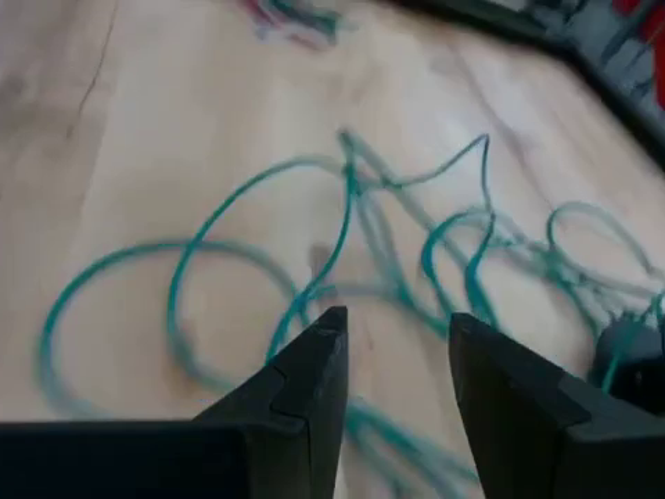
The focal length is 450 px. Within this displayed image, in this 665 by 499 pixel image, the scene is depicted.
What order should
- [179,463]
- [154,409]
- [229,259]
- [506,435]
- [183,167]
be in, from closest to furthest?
[179,463]
[506,435]
[154,409]
[229,259]
[183,167]

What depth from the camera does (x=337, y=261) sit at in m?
0.204

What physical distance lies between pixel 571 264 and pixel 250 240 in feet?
0.628

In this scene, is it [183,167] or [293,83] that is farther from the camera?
[293,83]

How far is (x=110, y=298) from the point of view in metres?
0.161

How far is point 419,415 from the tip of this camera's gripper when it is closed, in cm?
7.5

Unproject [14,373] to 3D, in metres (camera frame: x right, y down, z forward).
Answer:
(-0.094, 0.037, 0.137)

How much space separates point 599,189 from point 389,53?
0.201 meters

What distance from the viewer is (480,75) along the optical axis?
405 millimetres

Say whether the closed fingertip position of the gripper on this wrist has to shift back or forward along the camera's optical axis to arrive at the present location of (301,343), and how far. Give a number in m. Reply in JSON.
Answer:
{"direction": "back", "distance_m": 0.025}

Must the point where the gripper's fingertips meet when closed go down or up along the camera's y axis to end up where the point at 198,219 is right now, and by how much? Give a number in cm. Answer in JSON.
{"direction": "up", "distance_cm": 3.2}

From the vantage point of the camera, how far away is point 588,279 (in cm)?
25.6

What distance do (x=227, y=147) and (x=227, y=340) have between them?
0.358 feet

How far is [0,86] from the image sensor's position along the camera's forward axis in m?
0.210

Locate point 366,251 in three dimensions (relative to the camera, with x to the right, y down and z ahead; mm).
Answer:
(17, 1, 215)

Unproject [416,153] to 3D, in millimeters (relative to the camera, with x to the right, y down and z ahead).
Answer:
(54, -62, 284)

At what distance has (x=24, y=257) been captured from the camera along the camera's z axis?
0.161 metres

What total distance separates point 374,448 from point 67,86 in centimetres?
21.7

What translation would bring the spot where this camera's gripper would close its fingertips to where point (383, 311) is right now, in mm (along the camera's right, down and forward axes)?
(5, 8, 86)

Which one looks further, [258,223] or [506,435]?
[258,223]

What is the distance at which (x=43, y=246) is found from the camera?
6.54 inches

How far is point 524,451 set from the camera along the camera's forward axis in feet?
0.217

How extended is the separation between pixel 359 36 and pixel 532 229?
0.719ft

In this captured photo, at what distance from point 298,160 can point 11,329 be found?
0.147 meters

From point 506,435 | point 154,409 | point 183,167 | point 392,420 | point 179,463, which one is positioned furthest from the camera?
point 183,167

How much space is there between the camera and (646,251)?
0.984 ft

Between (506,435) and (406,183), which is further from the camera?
(406,183)
